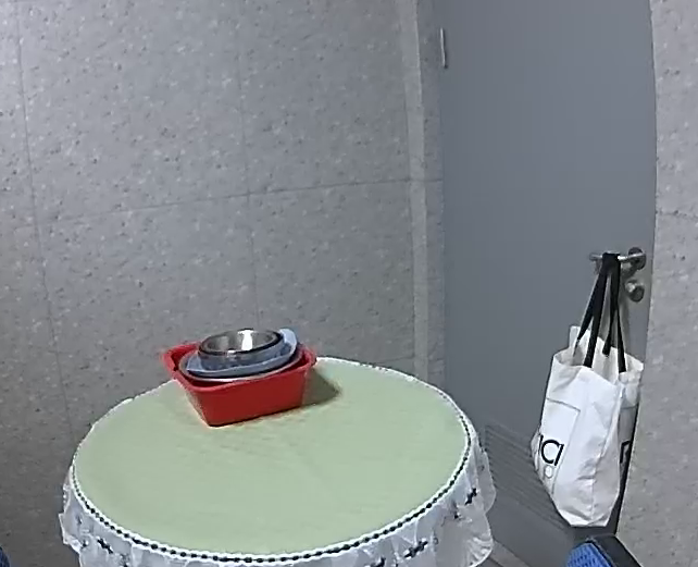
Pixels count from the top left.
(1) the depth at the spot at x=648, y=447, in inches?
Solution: 52.5 inches
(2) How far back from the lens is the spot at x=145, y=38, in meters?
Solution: 1.620 meters
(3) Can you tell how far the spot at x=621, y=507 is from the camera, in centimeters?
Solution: 141.0 centimeters
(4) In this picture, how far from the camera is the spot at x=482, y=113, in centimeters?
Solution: 180.7 centimeters
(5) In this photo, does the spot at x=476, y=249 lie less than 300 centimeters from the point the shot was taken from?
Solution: Yep
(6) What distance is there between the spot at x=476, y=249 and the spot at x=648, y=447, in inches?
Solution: 31.7 inches
